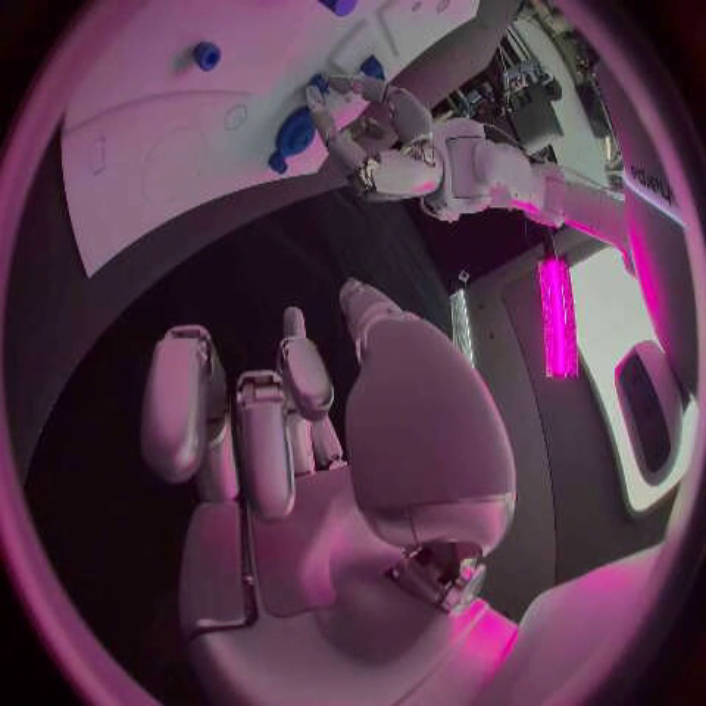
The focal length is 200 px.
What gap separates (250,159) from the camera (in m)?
0.171

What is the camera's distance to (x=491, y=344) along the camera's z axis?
6.535ft

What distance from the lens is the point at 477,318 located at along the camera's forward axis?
2.335 meters

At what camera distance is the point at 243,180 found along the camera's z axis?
7.55 inches

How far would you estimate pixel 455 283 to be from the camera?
2818 mm

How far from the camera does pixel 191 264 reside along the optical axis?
22.1 cm

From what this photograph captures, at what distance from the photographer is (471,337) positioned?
2.276 metres

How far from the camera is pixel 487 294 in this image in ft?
7.760

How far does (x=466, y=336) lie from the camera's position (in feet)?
7.664
